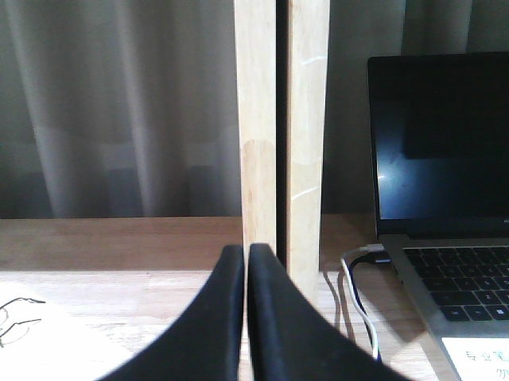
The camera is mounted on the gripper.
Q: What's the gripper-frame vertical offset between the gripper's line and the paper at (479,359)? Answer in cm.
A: 16.4 down
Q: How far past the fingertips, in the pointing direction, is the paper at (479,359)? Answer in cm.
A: 11.6
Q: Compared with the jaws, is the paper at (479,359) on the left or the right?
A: right
